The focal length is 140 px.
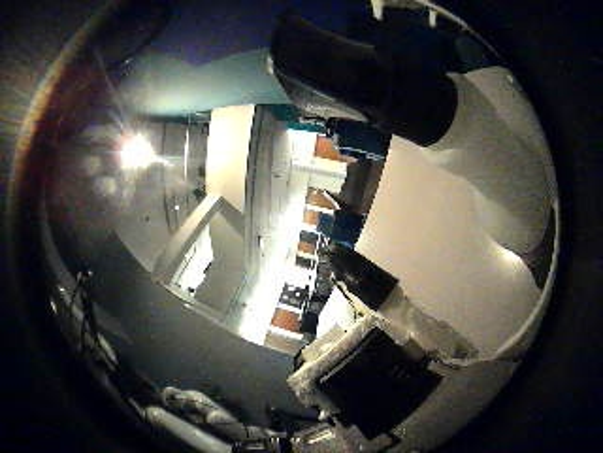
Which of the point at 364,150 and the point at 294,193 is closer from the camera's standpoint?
the point at 364,150

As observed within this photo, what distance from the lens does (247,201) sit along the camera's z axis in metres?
3.674

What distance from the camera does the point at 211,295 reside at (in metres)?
3.893

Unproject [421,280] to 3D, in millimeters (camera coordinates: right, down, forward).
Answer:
(263, 123, 235)

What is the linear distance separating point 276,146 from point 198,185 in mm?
2949

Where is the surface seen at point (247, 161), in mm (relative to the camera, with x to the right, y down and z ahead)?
(-1274, -1528, 3248)

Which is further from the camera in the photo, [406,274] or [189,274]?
[189,274]

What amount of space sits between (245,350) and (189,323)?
3.432 feet

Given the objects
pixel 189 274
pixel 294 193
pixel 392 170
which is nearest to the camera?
pixel 392 170

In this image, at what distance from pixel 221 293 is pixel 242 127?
4.834 meters

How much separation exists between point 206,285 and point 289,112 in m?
5.994

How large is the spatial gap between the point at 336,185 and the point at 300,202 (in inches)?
69.69

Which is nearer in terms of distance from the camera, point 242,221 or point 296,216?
point 242,221

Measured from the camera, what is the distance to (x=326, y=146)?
5.798m

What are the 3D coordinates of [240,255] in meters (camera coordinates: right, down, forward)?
(-1.765, 0.966, 4.033)

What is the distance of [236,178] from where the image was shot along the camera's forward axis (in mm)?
3441

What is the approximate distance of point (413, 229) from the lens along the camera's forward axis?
1.026 feet

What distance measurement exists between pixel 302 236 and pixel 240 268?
3.372m

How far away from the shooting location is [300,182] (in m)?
6.260

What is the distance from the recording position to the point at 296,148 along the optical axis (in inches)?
234.78

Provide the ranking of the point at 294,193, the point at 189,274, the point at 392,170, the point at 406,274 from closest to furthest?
the point at 406,274 → the point at 392,170 → the point at 189,274 → the point at 294,193

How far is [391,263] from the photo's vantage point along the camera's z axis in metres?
0.389

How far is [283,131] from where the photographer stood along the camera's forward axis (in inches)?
181.84
